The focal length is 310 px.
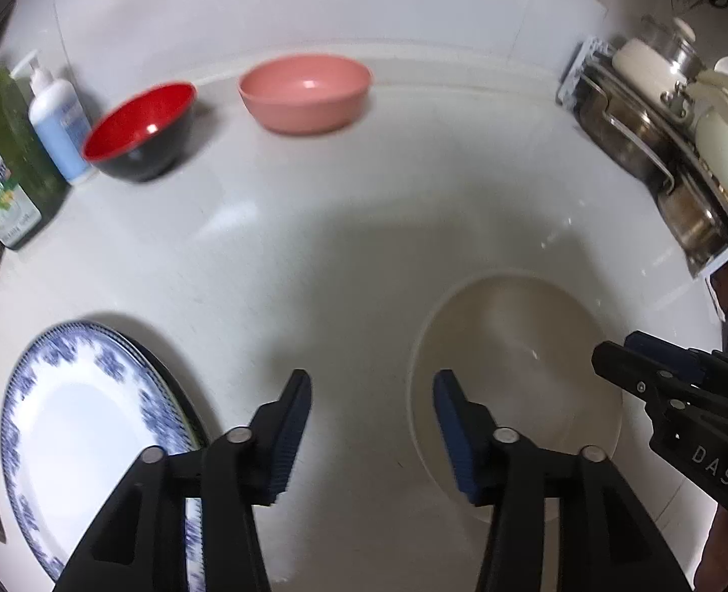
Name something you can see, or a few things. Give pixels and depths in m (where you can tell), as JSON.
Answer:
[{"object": "beige bowl", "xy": [516, 359], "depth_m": 0.181}, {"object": "pink bowl", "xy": [305, 92], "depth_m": 0.277}, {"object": "white counter", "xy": [325, 269], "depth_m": 0.203}, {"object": "blue-patterned plate", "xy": [83, 425]}]

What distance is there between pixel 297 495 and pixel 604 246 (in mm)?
344

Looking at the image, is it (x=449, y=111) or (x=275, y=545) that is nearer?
(x=275, y=545)

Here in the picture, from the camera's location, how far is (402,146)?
27.1cm

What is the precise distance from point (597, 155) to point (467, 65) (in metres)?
0.24

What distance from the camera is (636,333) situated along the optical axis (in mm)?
128

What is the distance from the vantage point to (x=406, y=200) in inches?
9.37

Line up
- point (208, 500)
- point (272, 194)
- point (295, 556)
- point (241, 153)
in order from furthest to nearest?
1. point (241, 153)
2. point (272, 194)
3. point (295, 556)
4. point (208, 500)

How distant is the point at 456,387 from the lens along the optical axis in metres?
0.10

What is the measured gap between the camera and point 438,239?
0.22 m

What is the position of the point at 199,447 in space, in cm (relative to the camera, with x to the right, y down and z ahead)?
(-8.3, 7.5, 12.6)

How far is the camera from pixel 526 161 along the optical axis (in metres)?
0.29

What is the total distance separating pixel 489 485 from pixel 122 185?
361mm

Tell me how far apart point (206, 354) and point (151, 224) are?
131 millimetres

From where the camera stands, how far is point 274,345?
0.583ft

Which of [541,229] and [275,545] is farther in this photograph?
[541,229]

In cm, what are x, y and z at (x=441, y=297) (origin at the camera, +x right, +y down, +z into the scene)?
(5.2, 0.1, 20.1)

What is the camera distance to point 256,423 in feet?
0.27
